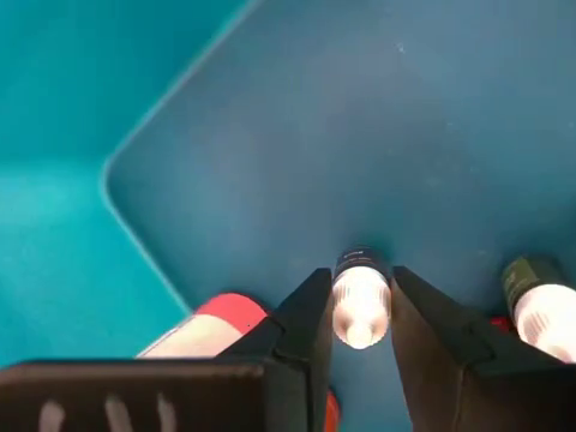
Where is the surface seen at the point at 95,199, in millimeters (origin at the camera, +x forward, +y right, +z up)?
(169, -79, 7)

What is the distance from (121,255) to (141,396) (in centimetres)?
13.9

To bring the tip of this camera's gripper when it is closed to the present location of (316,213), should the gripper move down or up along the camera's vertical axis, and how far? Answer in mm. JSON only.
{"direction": "up", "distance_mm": 21}

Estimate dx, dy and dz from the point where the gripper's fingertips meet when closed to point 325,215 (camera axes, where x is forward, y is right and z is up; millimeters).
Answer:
(27, -9, 20)

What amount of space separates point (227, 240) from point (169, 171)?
1.39 inches

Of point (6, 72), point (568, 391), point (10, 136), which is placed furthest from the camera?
point (10, 136)

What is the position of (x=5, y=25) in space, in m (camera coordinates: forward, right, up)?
(0.096, -0.064, 0.044)

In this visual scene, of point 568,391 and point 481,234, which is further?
point 481,234

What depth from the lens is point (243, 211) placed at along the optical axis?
14.8 cm

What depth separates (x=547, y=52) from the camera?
0.097 metres

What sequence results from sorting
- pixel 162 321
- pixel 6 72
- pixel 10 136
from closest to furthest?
pixel 6 72 < pixel 10 136 < pixel 162 321

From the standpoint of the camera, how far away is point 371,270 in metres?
0.100

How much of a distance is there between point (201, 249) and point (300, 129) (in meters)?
0.064

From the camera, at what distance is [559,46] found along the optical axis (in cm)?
9.6

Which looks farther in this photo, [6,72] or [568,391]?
[6,72]

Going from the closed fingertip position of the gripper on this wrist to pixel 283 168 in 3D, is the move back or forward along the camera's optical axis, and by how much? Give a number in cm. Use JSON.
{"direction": "forward", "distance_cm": 2.9}

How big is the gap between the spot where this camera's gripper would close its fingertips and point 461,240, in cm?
3.7

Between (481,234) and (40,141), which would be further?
(40,141)

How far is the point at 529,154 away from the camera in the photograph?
0.343ft

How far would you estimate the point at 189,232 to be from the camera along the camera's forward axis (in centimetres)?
16.0

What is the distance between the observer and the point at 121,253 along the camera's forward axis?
16.6 cm

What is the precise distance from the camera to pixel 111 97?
13.9cm

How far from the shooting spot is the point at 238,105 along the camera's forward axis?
13.9 cm

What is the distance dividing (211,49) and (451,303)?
11.4cm

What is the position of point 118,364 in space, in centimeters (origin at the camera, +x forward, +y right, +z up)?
(3.9, -1.6, -1.4)

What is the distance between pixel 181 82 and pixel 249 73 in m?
0.028

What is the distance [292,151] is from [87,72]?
2.60 inches
